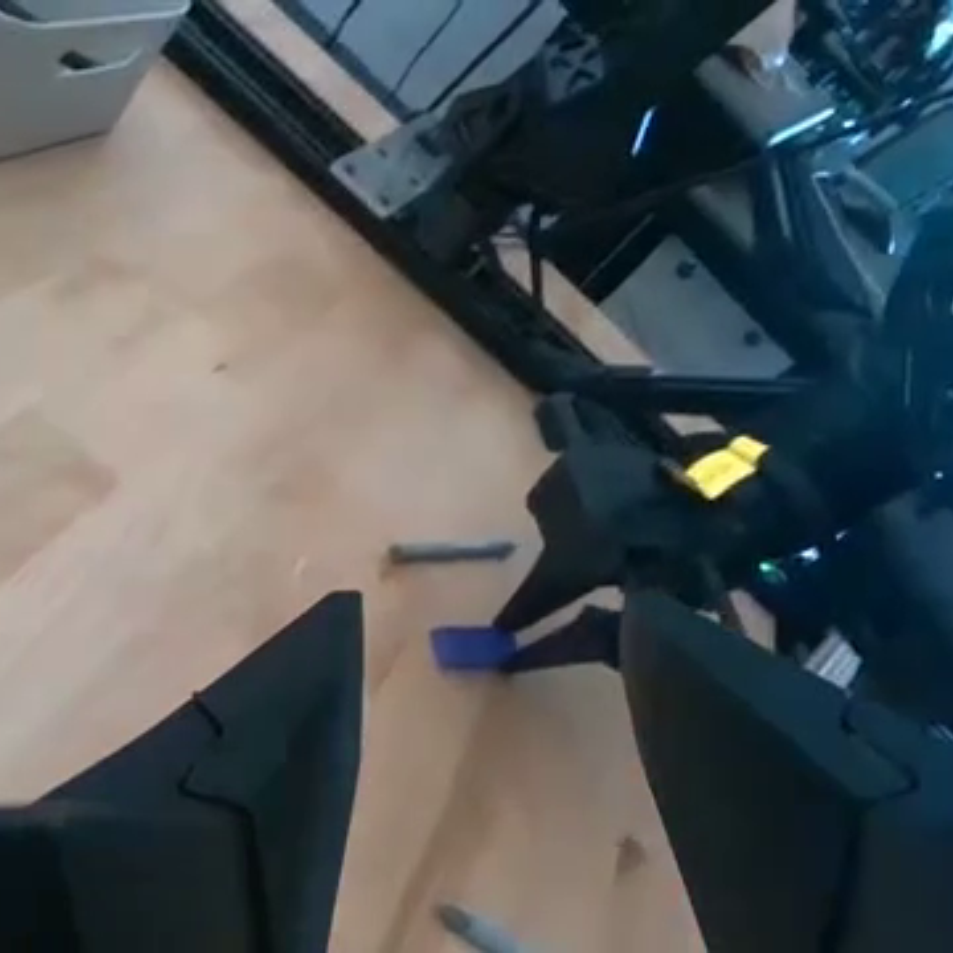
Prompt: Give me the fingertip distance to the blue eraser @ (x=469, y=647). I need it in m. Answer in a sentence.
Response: The blue eraser @ (x=469, y=647) is 0.314 meters away.

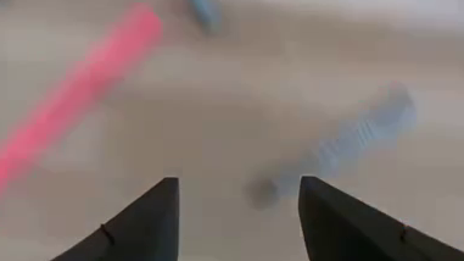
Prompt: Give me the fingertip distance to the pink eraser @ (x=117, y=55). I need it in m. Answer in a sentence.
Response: The pink eraser @ (x=117, y=55) is 0.103 meters away.

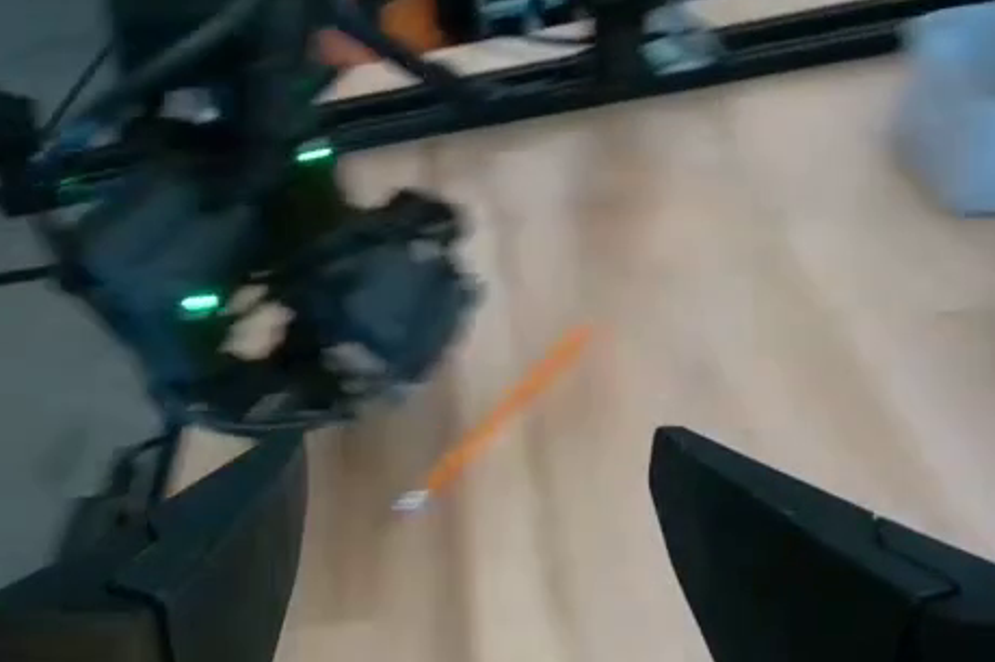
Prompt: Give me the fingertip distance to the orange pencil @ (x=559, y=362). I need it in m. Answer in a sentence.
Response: The orange pencil @ (x=559, y=362) is 0.345 meters away.

